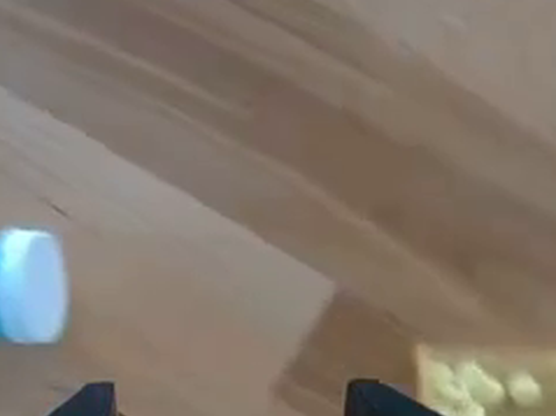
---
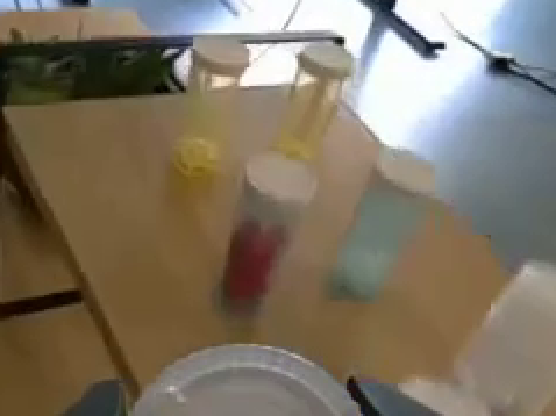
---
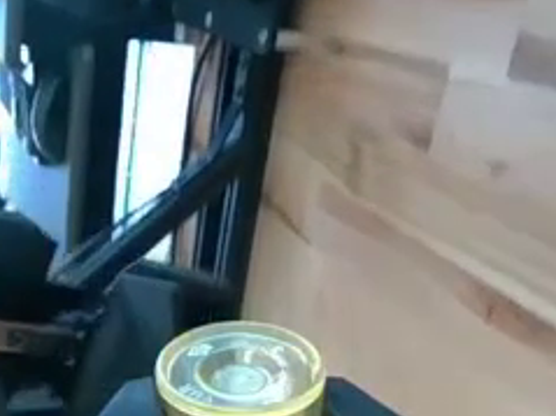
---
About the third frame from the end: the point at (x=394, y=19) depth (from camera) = 18.0 cm
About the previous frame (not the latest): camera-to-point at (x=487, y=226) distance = 225.3 cm
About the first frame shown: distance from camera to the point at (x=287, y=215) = 18.1 cm
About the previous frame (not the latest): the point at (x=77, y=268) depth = 29.5 cm
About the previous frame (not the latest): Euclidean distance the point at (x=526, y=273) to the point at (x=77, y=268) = 16.6 cm
